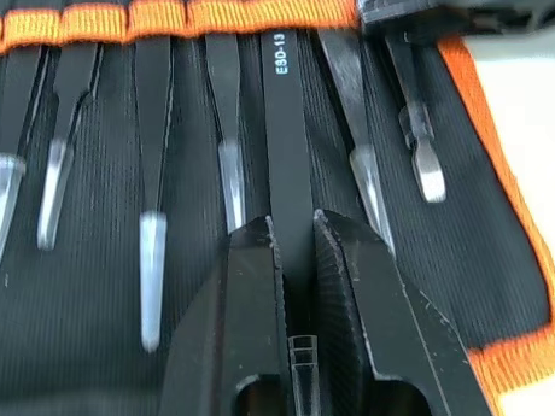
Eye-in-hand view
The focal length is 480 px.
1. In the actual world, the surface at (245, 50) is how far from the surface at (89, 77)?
4.3 centimeters
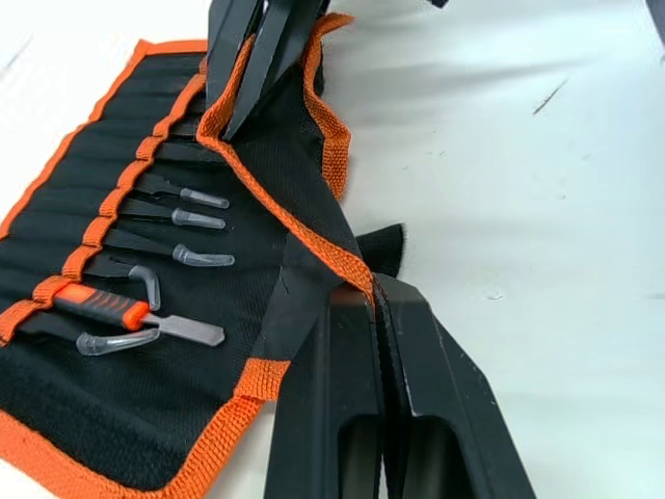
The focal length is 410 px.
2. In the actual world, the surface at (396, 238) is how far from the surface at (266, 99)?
7.0 centimeters
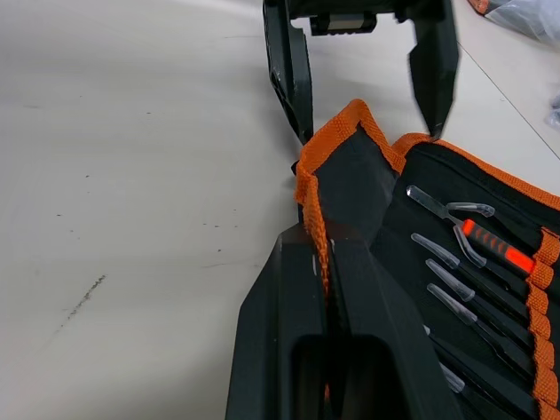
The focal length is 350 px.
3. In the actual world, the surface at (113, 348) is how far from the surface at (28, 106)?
11.1 centimeters
